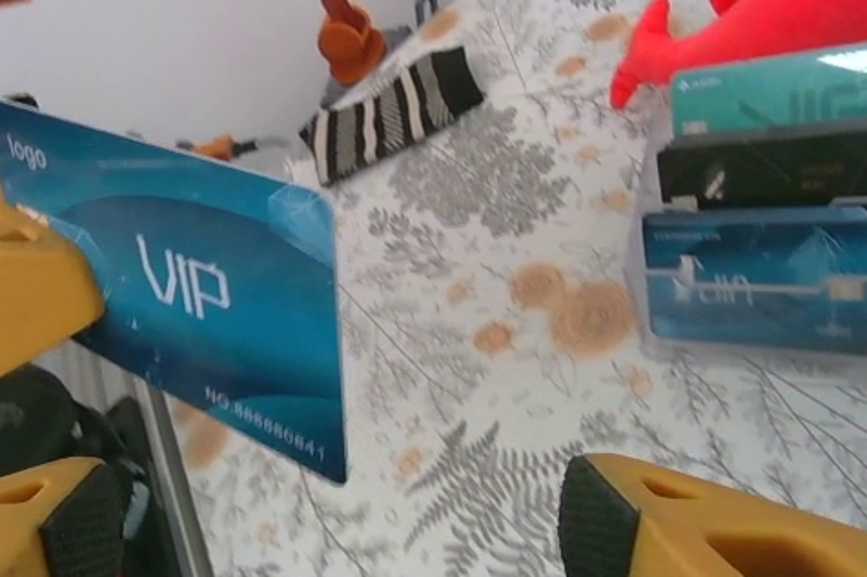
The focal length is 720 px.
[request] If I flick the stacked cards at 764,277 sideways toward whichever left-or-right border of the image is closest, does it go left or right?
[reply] right
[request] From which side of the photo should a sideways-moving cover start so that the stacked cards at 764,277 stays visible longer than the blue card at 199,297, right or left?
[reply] left
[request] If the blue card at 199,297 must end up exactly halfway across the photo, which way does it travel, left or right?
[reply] right
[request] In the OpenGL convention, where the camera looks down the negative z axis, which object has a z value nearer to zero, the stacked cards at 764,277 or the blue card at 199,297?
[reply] the blue card
